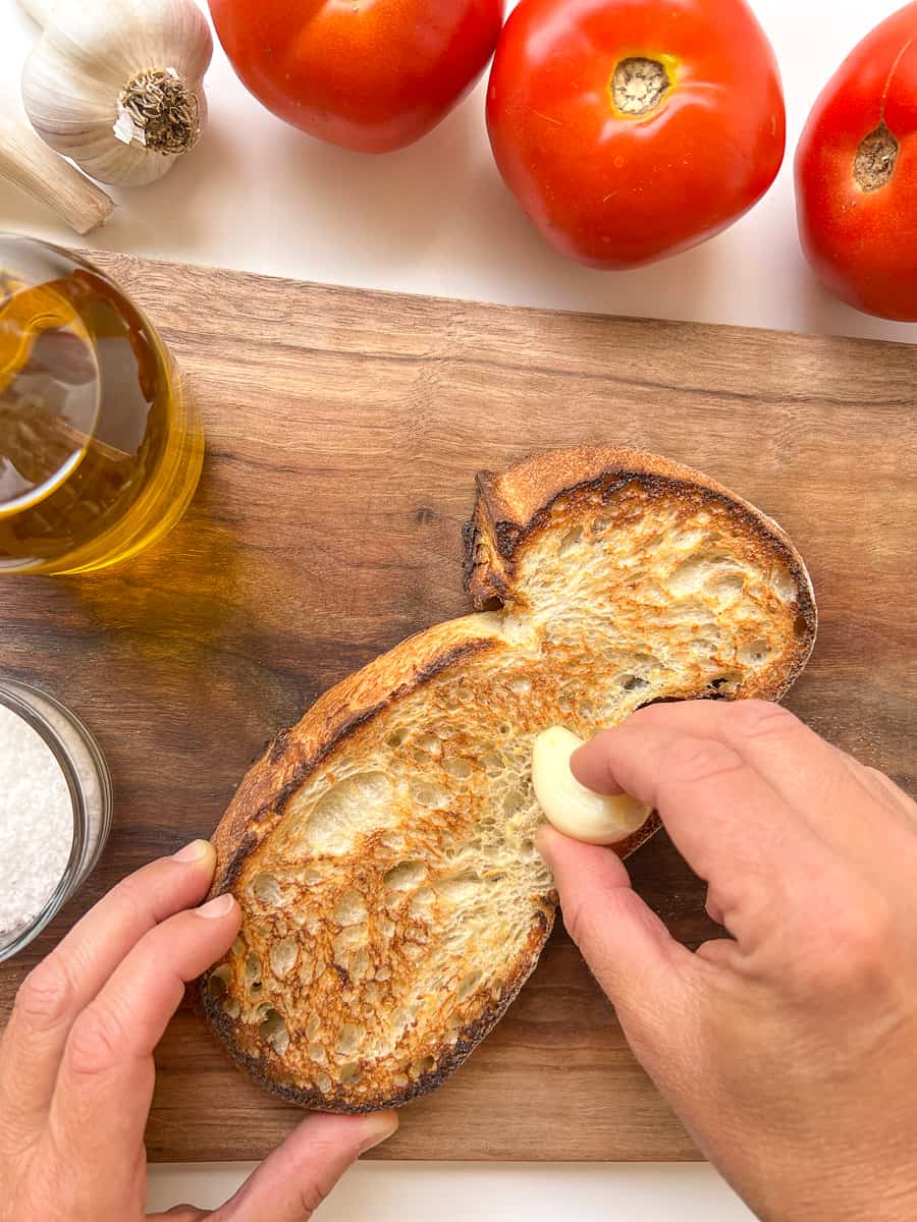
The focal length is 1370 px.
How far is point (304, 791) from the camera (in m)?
0.32
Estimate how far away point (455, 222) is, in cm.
36.2
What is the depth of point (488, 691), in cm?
32.5
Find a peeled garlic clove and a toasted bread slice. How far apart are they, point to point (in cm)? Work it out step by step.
Peeled garlic clove: pixel (577, 796), depth ≈ 31.3 cm
Toasted bread slice: pixel (450, 768), depth ≈ 32.9 cm
Gap across the image ≈ 3.0 cm
Depth gap = 32.9 - 31.3 = 1.6 cm
Distance = sqrt(gap across the image^2 + depth gap^2) = sqrt(3.0^2 + 1.6^2) = 3.4 cm
